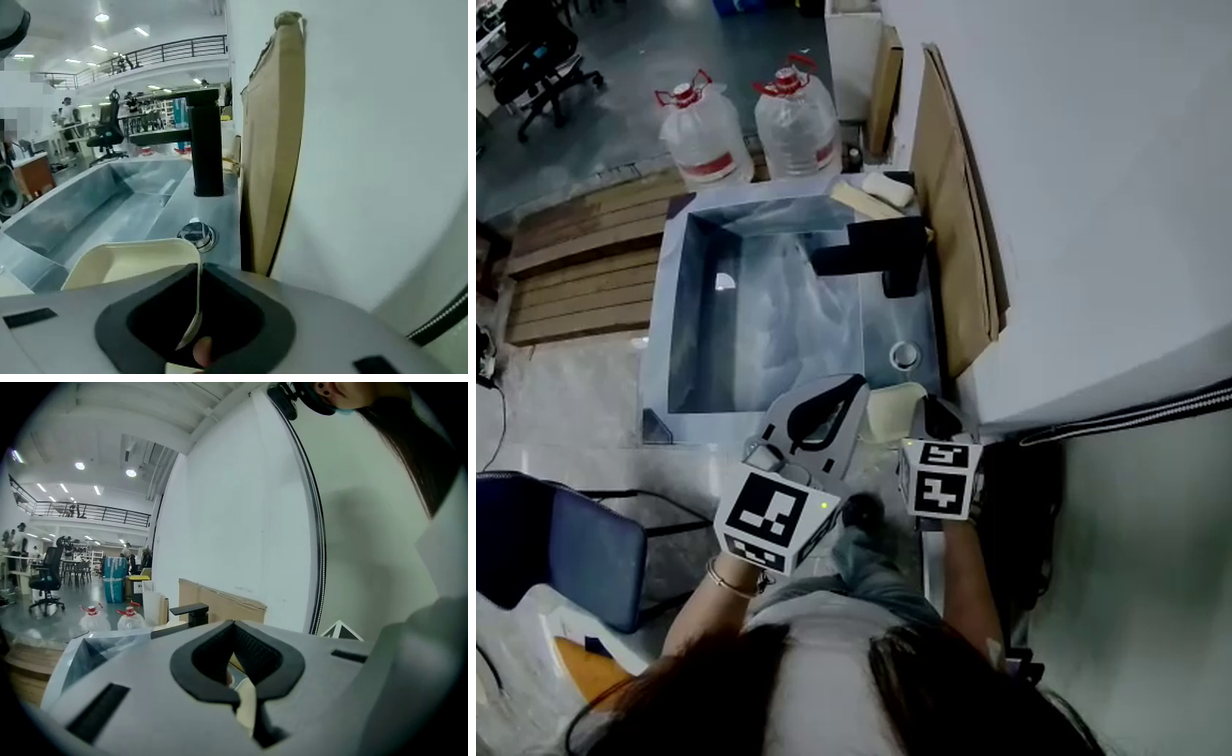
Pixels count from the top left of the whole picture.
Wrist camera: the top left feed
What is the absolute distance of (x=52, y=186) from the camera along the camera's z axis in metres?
1.21

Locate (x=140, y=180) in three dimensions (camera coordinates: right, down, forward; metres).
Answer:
(-0.334, -0.021, 0.515)

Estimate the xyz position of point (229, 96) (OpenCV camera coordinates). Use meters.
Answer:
(-0.053, -2.707, 4.400)

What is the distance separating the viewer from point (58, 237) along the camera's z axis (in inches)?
10.67

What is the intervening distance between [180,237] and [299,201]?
14.1cm

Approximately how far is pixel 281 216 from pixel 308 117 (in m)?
0.08

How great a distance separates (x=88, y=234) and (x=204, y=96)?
0.47 meters

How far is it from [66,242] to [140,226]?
0.22 m

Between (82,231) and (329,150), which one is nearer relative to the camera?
(329,150)

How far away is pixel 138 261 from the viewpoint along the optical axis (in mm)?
142

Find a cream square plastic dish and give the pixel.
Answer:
[129, 264]

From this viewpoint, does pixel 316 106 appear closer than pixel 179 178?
Yes

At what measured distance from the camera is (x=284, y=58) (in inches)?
3.40

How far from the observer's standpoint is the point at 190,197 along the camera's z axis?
0.899 feet

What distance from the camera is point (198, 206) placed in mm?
253

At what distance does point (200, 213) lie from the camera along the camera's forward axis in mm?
234

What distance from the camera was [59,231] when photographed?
0.908 feet

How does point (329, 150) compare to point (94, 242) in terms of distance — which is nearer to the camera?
point (329, 150)
